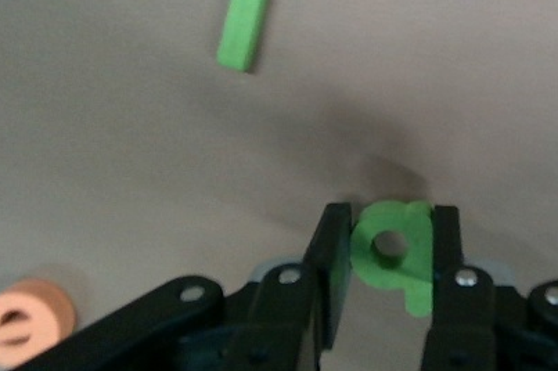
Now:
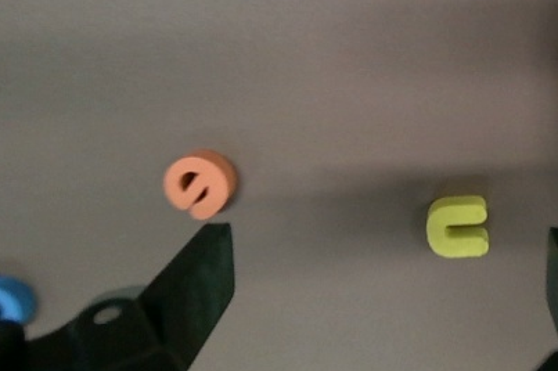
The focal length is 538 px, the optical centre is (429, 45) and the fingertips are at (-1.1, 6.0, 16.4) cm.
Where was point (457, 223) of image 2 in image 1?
out of view
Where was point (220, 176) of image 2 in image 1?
[50, 316]
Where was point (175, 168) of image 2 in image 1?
out of view
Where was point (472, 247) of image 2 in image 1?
out of view
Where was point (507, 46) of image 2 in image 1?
out of view
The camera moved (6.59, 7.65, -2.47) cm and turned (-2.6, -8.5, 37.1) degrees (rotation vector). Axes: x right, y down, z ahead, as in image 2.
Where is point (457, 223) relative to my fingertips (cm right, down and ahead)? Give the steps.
Match in image 1: out of view, so can't triangulate
Depth by eye ≈ 21.0 cm
Right of the camera = (x − centre x) × depth / focal length = (457 − 429) × 21.0 / 538 = 1.1 cm
Down from the camera = (y − centre y) × depth / focal length = (223 − 45) × 21.0 / 538 = 6.9 cm
Offset = (right, down, depth) − fingertips = (1.1, 6.9, 21.0) − (-1.1, 6.0, 16.4) = (2.2, 0.9, 4.6) cm
Would closing now pinch that exact spot? no
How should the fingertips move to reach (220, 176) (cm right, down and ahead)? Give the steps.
Match in image 1: (50, 316)
Lens distortion: small
Corrected for the turn = (50, 316) rotated by (2.6, 8.5, -37.1) degrees = (367, 406)
Disparity in y = 406 − 176 = 230 px
Pixels from centre = 406 − 45 = 361 px
Depth = (focal length × move down − pixels from centre × move ahead) / disparity = (538 × 7.65 − 361 × (-2.47)) / 230 = (4115.7 − (-891.67)) / 230 = 5007.37 / 230 = 21.8 cm
Right of the camera = (x − centre x) × depth / focal length = (220 − 429) × 21.8 / 538 = -8.5 cm
Down from the camera = (y − centre y) × depth / focal length = (176 − 45) × 21.8 / 538 = 5.3 cm
Offset = (right, down, depth) − fingertips = (-8.5, 5.3, 21.8) − (-1.1, 6.0, 16.4) = (-7.4, -0.7, 5.4) cm
Would closing now pinch that exact spot? no
